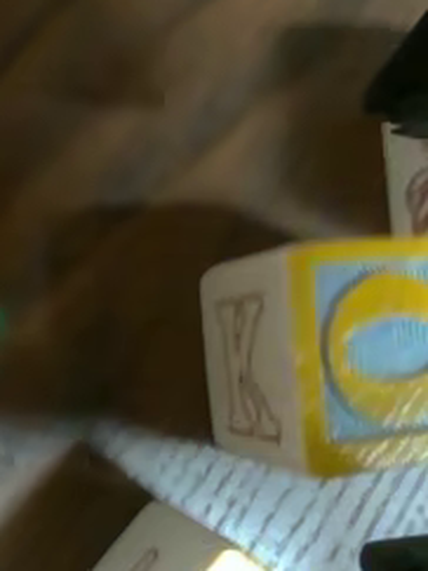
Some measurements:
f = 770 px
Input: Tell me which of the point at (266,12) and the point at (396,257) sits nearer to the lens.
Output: point at (396,257)
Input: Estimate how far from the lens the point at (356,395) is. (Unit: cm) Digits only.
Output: 9.8
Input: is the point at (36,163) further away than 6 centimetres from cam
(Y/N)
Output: Y.
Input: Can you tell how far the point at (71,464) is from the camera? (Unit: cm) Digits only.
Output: 11.4
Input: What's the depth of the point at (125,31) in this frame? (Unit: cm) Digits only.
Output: 12.3
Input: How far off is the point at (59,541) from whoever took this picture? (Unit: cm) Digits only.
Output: 11.2
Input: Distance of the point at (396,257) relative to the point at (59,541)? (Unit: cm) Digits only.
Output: 6.4
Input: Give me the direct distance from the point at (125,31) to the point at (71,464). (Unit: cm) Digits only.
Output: 6.8
